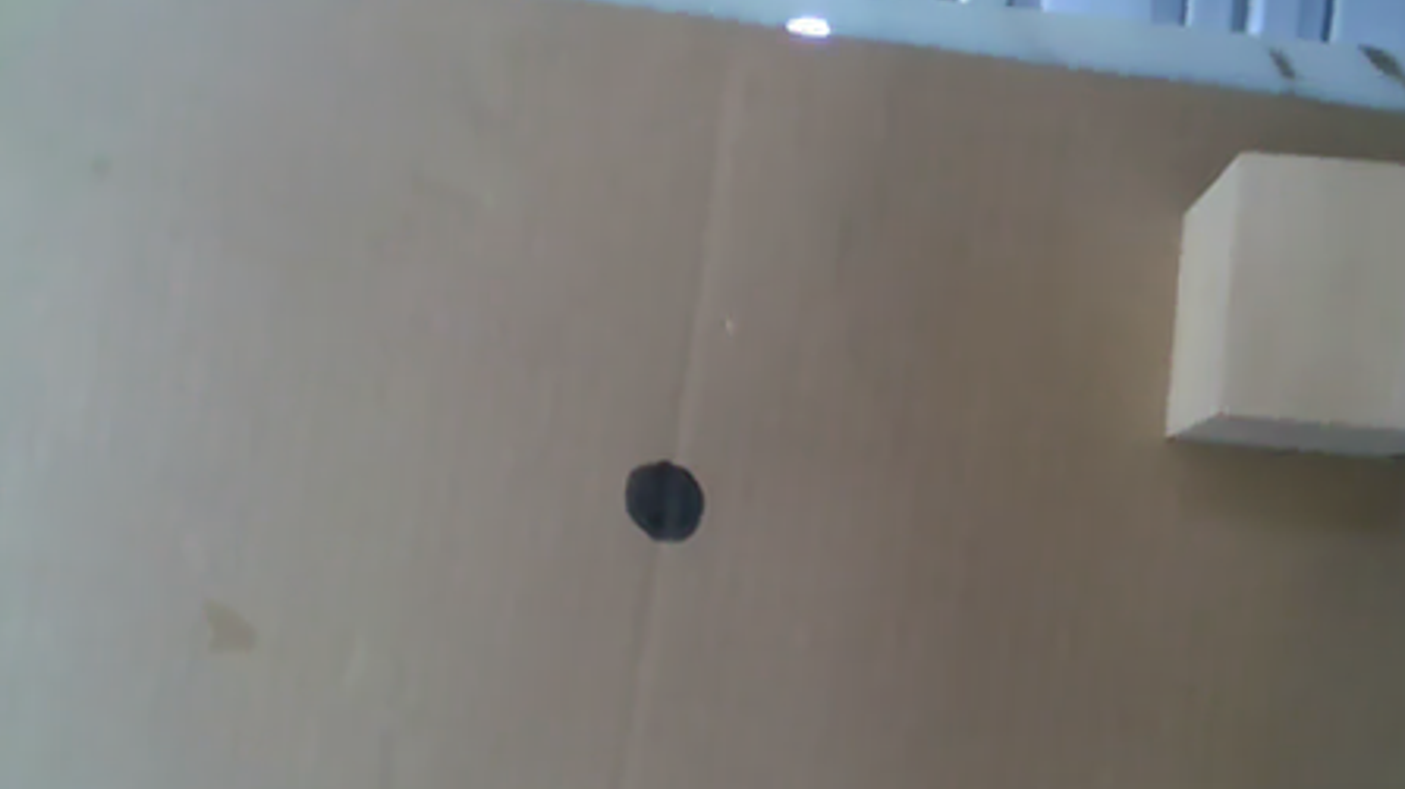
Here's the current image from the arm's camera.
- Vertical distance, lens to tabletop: 383 mm
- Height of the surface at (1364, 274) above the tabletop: 63 mm
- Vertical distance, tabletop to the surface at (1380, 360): 63 mm
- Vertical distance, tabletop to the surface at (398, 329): 0 mm
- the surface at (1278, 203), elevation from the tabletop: 62 mm
